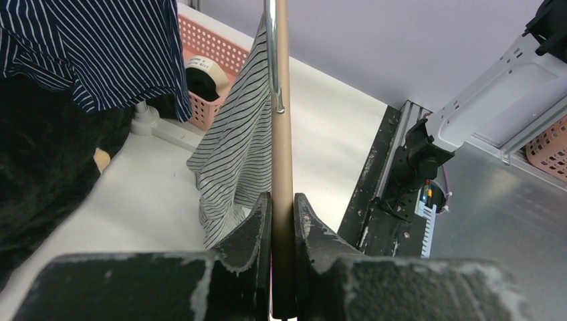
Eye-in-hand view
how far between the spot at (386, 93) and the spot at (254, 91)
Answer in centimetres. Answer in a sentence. I'd say 74.5 cm.
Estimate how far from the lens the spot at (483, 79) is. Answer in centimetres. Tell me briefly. 43.7 cm, roughly.
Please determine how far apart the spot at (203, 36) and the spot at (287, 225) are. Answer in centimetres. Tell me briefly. Somewhere around 70.4 cm.
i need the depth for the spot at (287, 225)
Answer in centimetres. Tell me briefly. About 9.7 cm from the camera.
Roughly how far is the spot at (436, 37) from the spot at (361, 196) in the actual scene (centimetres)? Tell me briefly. Somewhere around 44.5 cm.
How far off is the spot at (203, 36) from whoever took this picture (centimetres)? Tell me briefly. 69.0 cm from the camera.
